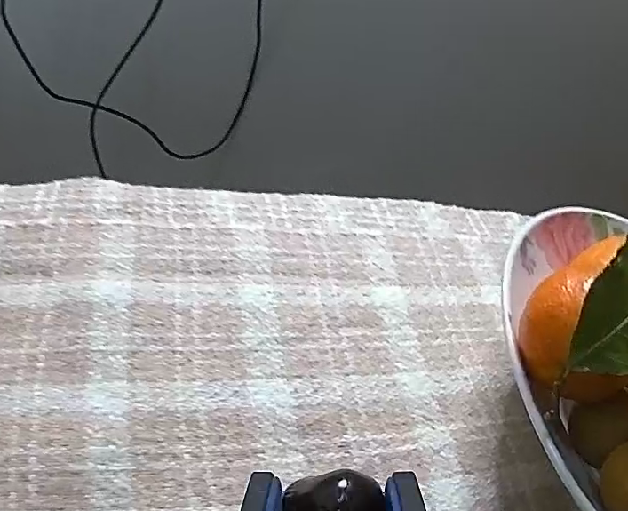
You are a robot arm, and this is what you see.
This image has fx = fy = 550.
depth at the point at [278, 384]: 0.164 m
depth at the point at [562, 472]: 0.124 m
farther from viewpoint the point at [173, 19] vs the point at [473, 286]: the point at [173, 19]
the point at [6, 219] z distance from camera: 0.182 m
